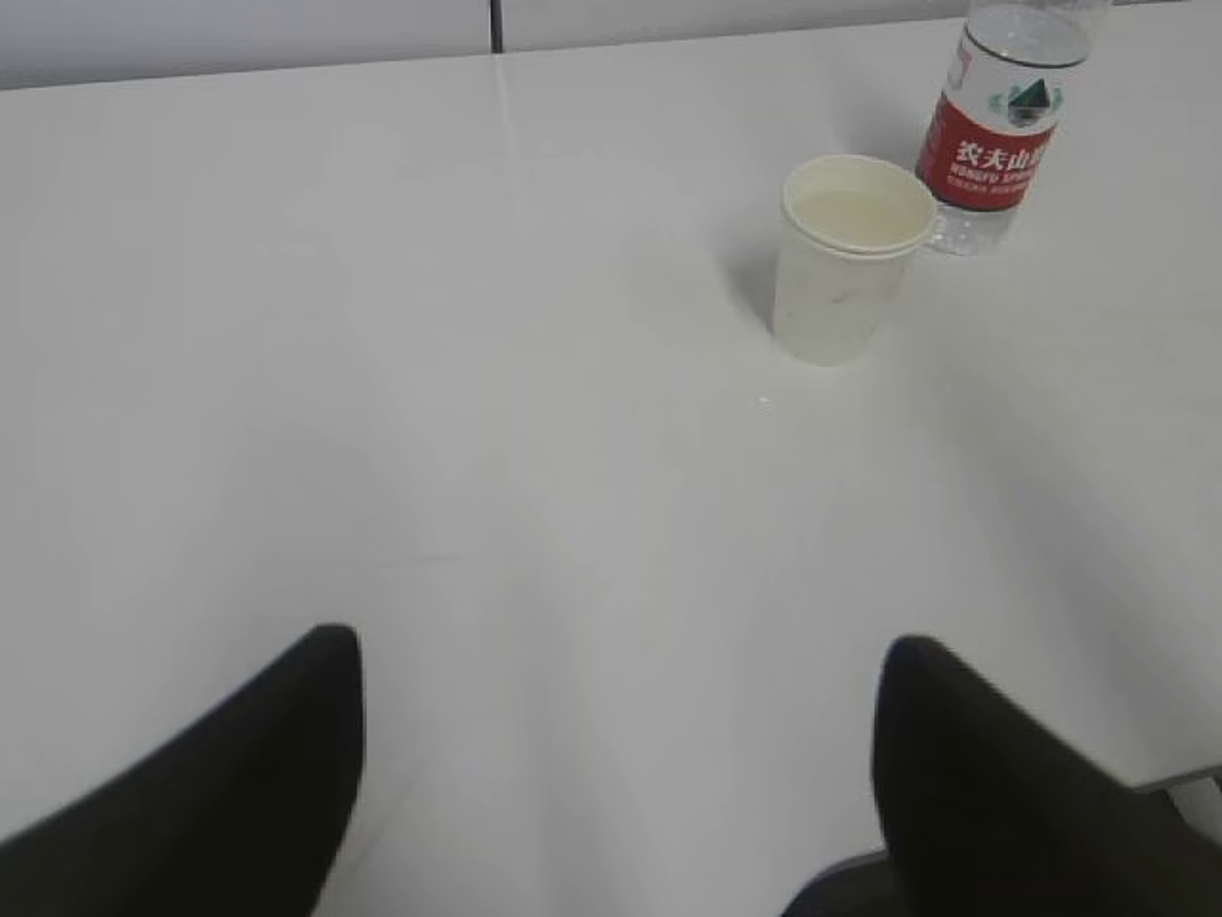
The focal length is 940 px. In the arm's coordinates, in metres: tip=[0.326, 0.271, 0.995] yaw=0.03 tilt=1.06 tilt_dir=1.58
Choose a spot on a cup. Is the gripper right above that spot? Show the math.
Cup: pixel (844, 260)
Spot straight below the gripper: below the picture
Gap right in the picture ≈ 0.106 m
Gap up in the picture ≈ 0.275 m
Picture right, in the arm's axes = (cos(yaw), sin(yaw)) = (cos(0.03), sin(0.03)) = (1.000, 0.030)
Picture up, in the arm's axes = (-sin(yaw), cos(yaw)) = (-0.030, 1.000)
Move = gap right × picture right + gap up × picture up = 0.106 × (1.000, 0.030) + 0.275 × (-0.030, 1.000) = (0.098, 0.278) m
New position = tip + move = (0.326, 0.271) + (0.098, 0.278) = (0.424, 0.549) m
Length of the move = √(0.098² + 0.278²) = 0.295 m
Lined up (within 0.02 m)? 0.295 ≥ 0.02, so no
